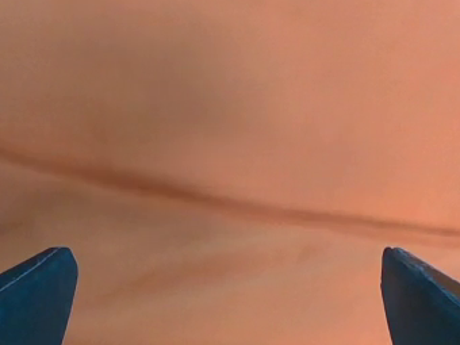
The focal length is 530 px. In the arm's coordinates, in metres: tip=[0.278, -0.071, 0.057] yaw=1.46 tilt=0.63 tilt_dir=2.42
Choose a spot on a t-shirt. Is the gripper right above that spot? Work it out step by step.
T-shirt: at (229, 68)
Going straight down, the gripper lands at: (176, 193)
Offset right in the picture ≈ 0.021 m
Offset up in the picture ≈ 0.044 m
Picture right, in the arm's axes = (cos(yaw), sin(yaw)) = (cos(1.46), sin(1.46)) = (0.111, 0.994)
Picture up, in the arm's axes = (-sin(yaw), cos(yaw)) = (-0.994, 0.111)
Move = offset right × picture right + offset up × picture up = 0.021 × (0.111, 0.994) + 0.044 × (-0.994, 0.111) = (-0.041, 0.026) m
Goal = tip + move = (0.278, -0.071) + (-0.041, 0.026) = (0.237, -0.045) m
Length of the move = √((-0.041)² + 0.026²) = 0.049 m
Lined up (within 0.02 m)? 0.049 ≥ 0.02, so no
